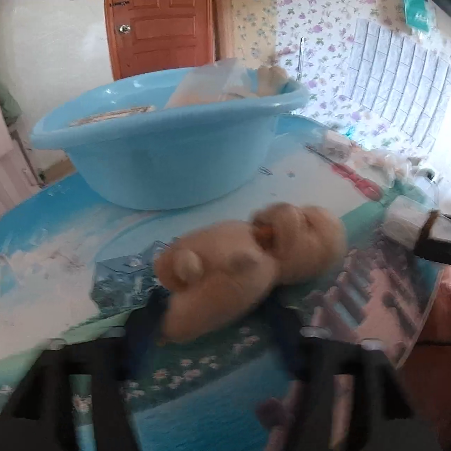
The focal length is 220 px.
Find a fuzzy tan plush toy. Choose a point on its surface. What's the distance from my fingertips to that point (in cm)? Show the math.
Where the fingertips would meet: pixel (210, 290), depth ≈ 13.1 cm
Fuzzy tan plush toy: pixel (218, 271), depth ≈ 8.5 cm
Forward = object depth - fingertip depth = 8.5 - 13.1 = -4.6 cm
Right of the fingertips ≈ 0.3 cm
Down from the fingertips ≈ -2.0 cm
Total distance = sqrt(forward^2 + right^2 + down^2) = sqrt((-4.6)^2 + 0.3^2 + (-2.0)^2) = 5.0 cm
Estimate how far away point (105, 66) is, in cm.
97.9
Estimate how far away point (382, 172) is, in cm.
20.7
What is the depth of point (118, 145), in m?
0.099
